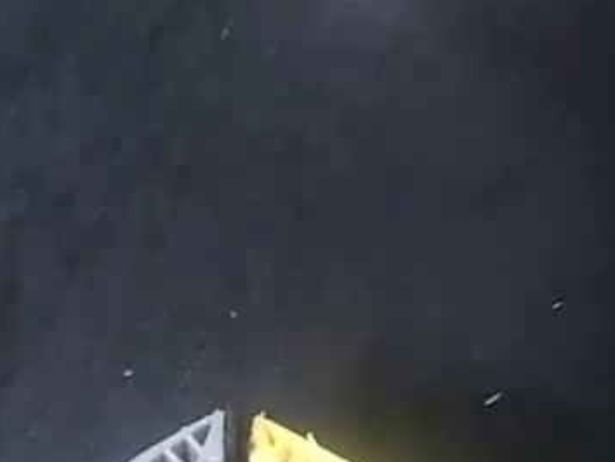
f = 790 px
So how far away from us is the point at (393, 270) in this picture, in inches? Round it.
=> Roughly 8 inches.
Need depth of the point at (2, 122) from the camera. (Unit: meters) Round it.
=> It's about 0.22 meters away.
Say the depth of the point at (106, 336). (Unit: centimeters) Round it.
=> 20 centimeters.
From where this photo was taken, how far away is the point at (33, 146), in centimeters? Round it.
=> About 22 centimeters.
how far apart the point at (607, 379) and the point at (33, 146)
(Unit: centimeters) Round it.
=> 16 centimeters or so.
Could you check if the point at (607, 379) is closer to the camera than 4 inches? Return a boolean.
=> False
